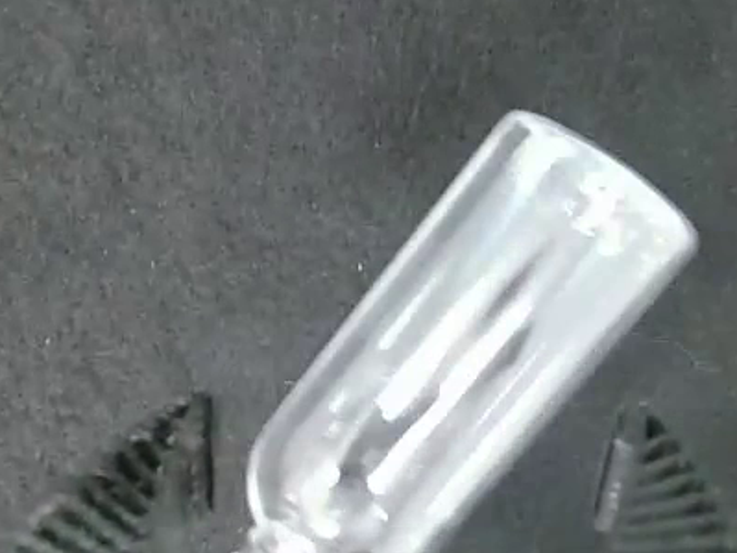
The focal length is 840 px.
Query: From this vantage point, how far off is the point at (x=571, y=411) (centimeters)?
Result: 18.9 centimeters.
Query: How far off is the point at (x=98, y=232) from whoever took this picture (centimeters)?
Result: 17.3 centimeters.
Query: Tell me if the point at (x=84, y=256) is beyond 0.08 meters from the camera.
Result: Yes.
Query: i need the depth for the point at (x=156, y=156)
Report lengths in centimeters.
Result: 17.1 centimeters.
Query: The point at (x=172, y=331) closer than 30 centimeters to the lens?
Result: Yes.
